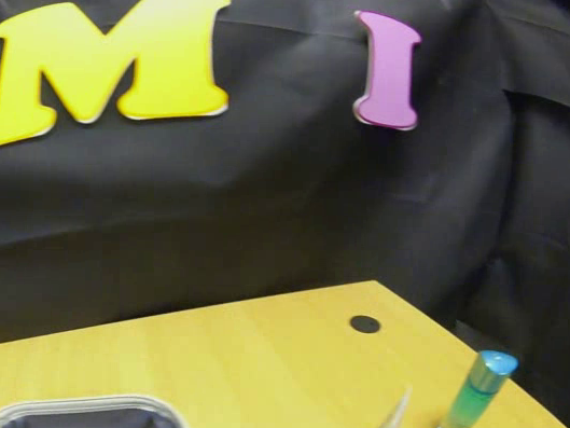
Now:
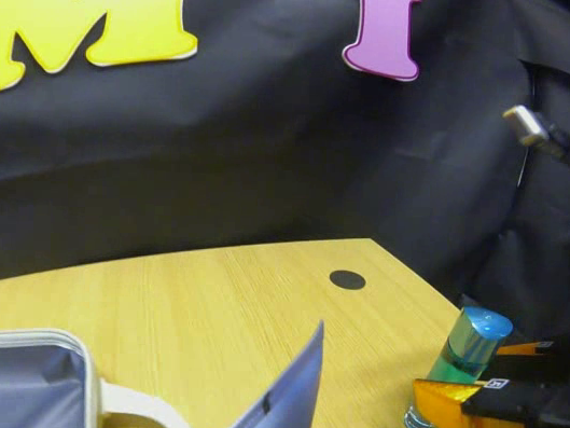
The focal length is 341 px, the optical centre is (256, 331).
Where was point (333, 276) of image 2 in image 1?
[352, 321]
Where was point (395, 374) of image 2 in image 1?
[422, 404]
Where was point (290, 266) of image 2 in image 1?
[312, 314]
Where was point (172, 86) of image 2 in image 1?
[205, 145]
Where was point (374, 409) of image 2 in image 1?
out of view
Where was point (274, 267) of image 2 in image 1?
[299, 316]
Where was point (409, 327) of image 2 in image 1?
[428, 365]
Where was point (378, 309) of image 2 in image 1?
[397, 350]
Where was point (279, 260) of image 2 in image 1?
[302, 308]
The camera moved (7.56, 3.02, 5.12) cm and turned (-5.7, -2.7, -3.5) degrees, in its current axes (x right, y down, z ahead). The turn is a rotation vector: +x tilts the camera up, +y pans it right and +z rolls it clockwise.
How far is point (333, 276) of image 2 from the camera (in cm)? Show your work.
In image 1: (352, 321)
Lens distortion: too large to triangulate
Depth by eye ~ 50.7 cm
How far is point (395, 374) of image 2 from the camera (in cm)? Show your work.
In image 1: (422, 404)
Lens distortion: too large to triangulate
Depth by eye ~ 34.7 cm
